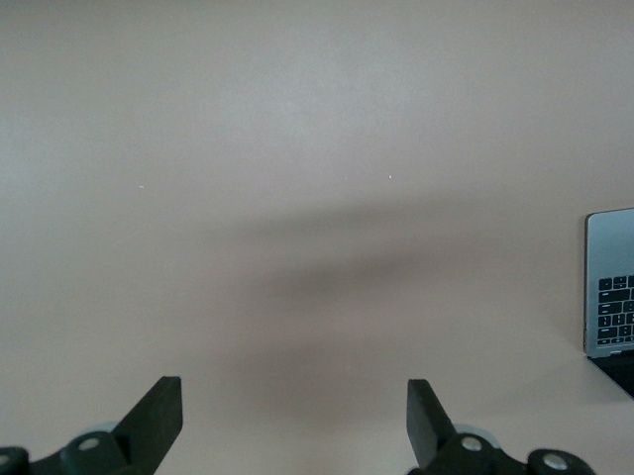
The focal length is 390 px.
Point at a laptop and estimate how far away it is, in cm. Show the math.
Location: (608, 335)
Edge pixels: (609, 211), (609, 375)
Size in the image = 375 - 211 = 164 px
True size ≈ 22.1 cm
Depth = focal length * true size / size in the image = 390 * 22.1 / 164 = 52.6 cm
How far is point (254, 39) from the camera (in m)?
0.461
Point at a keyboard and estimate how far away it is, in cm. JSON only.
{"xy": [615, 289], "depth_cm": 51.8}
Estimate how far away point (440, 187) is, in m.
0.497
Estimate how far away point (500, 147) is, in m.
0.484
